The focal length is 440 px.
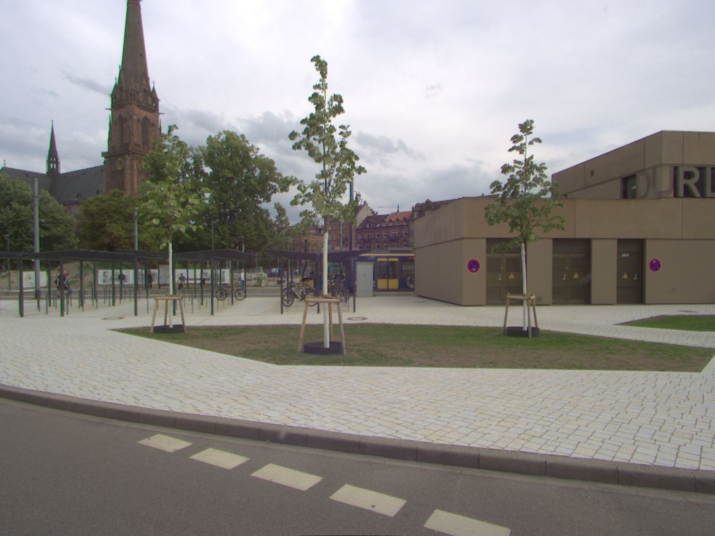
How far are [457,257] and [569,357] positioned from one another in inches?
442

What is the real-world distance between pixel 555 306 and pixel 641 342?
8.84 meters

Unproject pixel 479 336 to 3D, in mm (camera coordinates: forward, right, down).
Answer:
(12650, 3484, 1884)

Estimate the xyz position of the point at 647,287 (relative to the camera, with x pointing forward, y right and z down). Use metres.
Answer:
(19.90, 12.92, 0.85)

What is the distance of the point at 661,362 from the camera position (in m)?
8.25

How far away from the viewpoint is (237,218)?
6673 centimetres

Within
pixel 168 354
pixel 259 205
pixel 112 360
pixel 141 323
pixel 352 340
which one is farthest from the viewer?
pixel 259 205

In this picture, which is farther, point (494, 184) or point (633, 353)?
point (494, 184)

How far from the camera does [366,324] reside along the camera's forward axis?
15.1 meters

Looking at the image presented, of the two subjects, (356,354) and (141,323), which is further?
(141,323)

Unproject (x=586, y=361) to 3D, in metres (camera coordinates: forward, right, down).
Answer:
(8.29, 4.29, 1.68)

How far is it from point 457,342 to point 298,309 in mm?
9690

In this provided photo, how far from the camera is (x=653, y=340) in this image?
10997 mm

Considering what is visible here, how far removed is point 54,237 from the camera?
2776 inches

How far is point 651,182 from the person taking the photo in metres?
20.6

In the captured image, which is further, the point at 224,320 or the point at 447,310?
the point at 447,310

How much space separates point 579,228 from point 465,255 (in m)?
5.28

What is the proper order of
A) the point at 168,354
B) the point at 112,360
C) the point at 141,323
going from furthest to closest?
1. the point at 141,323
2. the point at 168,354
3. the point at 112,360

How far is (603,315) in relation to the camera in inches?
648

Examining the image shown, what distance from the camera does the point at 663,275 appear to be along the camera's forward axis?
65.5 ft

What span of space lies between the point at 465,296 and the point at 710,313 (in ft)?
29.8

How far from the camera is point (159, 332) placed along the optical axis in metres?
12.5

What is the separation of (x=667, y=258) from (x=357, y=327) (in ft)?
49.1
